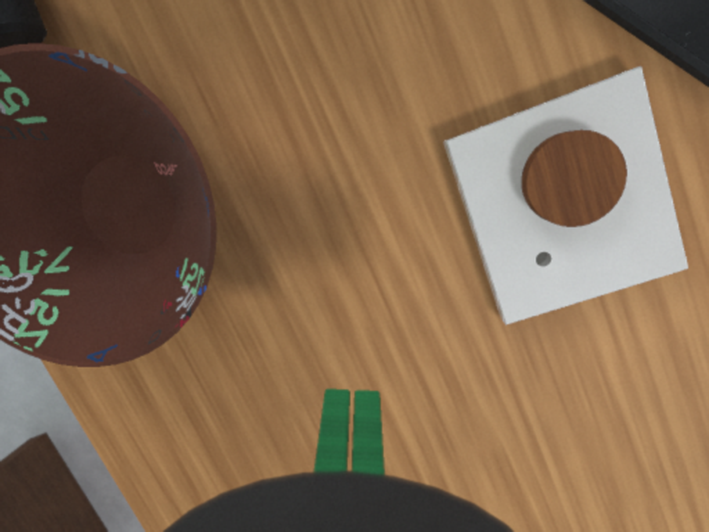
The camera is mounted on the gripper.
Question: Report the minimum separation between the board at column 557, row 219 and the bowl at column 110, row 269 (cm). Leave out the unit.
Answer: 7.4

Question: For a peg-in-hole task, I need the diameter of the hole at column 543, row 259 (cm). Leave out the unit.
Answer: 0.5

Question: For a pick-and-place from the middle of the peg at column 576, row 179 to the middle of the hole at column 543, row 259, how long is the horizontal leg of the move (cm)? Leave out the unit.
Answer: 2.7

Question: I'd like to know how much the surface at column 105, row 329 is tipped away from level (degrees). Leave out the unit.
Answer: 53

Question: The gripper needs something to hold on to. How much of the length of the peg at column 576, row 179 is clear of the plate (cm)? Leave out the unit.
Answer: 0.7

